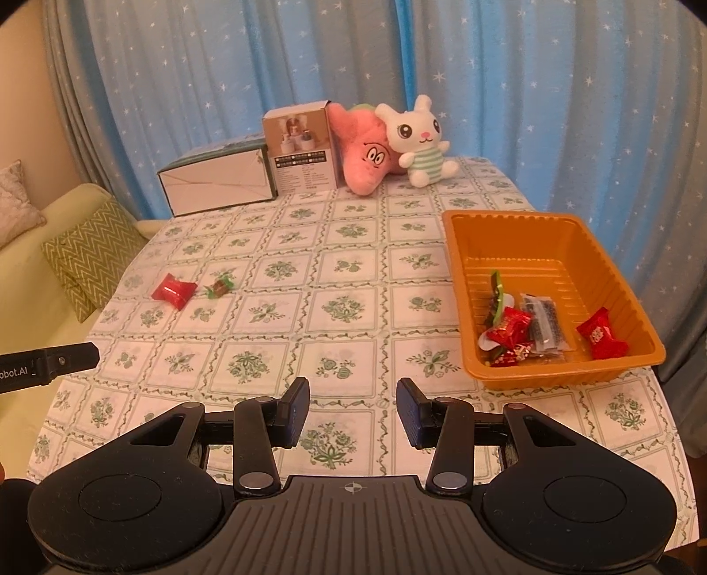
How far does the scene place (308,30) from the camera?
671 millimetres

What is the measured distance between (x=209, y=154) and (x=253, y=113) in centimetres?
36.8

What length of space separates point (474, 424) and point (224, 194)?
2.408 ft

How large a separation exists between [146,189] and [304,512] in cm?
160.0

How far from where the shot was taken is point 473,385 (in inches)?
12.07

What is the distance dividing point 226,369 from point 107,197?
136.1 cm

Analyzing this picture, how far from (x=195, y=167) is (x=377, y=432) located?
0.663 meters

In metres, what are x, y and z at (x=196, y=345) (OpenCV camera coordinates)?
(-0.201, 0.052, 0.397)

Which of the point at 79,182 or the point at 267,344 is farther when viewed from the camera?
the point at 79,182

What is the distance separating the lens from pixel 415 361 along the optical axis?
1.112 feet

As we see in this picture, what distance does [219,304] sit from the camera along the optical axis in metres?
0.453

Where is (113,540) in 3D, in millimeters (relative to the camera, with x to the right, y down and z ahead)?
(-39, 38, 33)

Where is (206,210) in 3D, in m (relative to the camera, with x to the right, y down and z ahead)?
(-0.340, -0.222, 0.703)

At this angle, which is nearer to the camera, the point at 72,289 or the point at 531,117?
the point at 531,117

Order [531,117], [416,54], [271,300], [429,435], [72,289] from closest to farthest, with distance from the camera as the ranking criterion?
[429,435] → [271,300] → [416,54] → [531,117] → [72,289]

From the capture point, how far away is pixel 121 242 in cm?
111.1

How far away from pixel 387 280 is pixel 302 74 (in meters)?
0.728

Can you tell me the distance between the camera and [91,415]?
0.321m

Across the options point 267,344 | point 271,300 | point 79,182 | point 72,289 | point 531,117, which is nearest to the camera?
point 267,344

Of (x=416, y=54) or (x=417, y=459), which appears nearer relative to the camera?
(x=417, y=459)

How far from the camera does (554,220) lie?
0.403 meters

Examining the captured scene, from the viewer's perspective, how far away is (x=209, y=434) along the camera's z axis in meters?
0.083

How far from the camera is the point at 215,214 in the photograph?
0.685 metres
